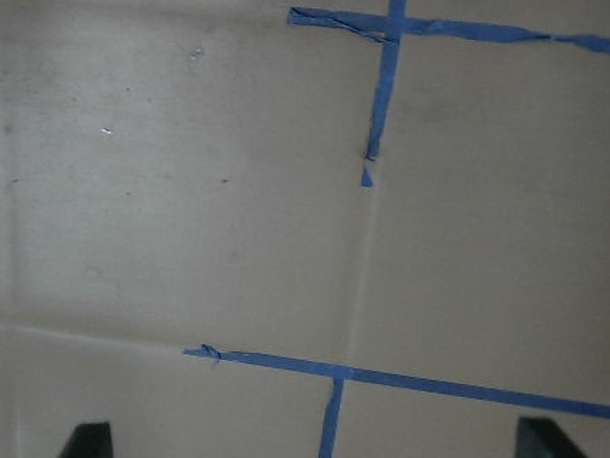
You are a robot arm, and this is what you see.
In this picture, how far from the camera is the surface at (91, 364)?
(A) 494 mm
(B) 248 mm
A
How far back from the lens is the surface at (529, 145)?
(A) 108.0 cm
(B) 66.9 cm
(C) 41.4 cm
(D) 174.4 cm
C
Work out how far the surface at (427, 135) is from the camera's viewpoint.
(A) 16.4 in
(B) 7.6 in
A
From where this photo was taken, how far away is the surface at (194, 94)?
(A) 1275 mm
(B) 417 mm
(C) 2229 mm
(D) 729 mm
B
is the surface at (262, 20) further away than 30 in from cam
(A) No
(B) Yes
A
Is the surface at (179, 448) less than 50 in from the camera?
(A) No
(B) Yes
B
